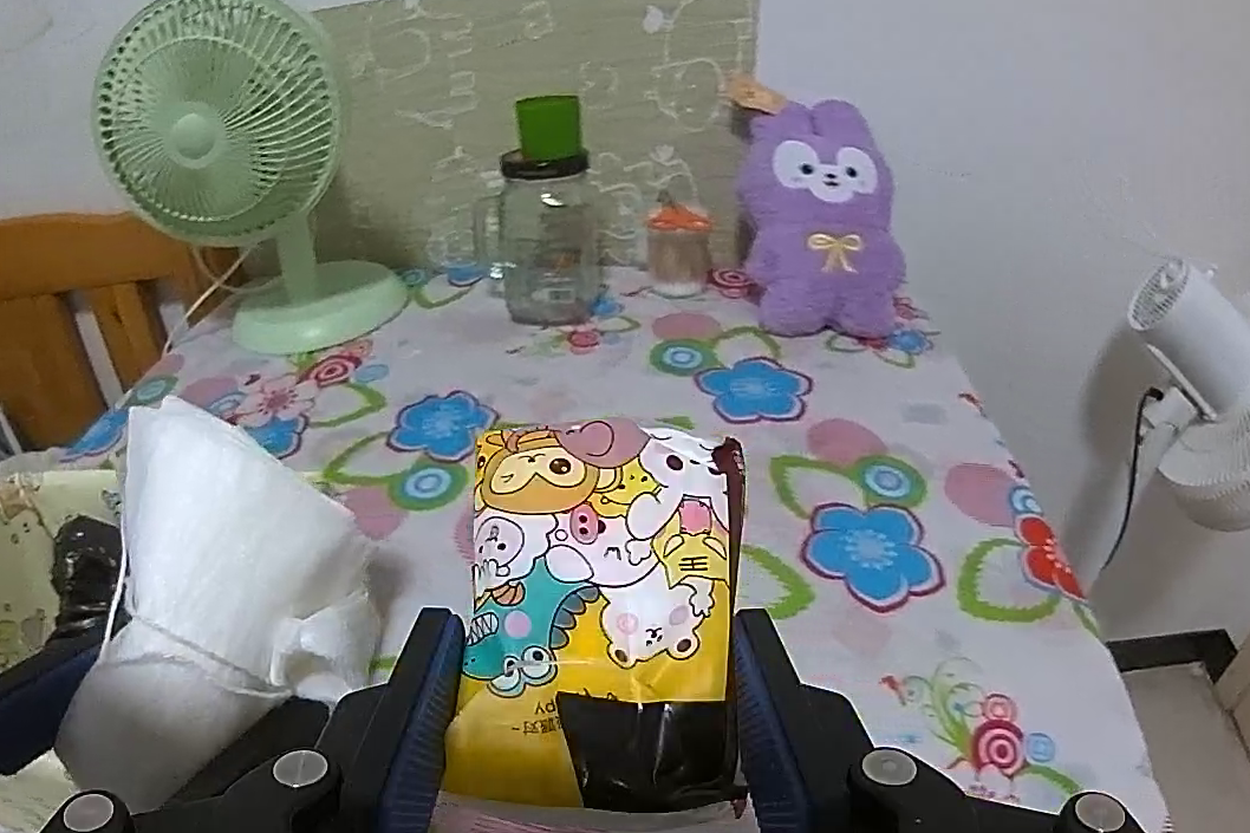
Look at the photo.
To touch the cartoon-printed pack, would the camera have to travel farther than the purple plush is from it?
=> No
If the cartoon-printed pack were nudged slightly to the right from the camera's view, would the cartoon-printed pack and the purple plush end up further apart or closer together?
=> Closer together
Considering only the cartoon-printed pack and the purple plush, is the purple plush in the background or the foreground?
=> The background
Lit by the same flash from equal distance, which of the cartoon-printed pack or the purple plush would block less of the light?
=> The cartoon-printed pack
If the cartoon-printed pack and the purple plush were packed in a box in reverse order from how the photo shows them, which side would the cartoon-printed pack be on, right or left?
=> Right
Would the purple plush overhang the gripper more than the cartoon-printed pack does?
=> Yes
